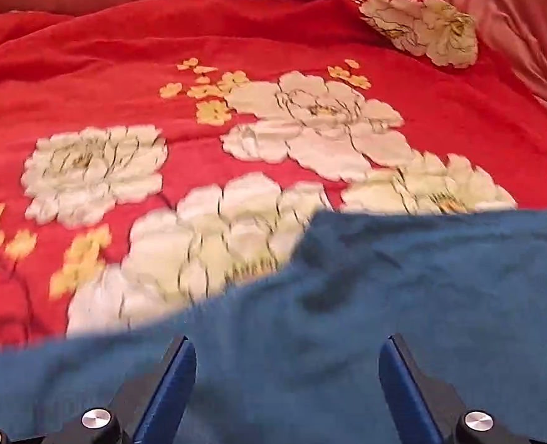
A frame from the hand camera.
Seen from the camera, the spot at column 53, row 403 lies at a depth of 118 mm.
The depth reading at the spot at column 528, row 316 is 178 mm.
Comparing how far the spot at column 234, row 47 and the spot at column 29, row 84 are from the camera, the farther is the spot at column 234, row 47.
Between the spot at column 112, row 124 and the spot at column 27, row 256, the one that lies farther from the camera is the spot at column 112, row 124.
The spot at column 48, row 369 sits 130 mm from the camera.
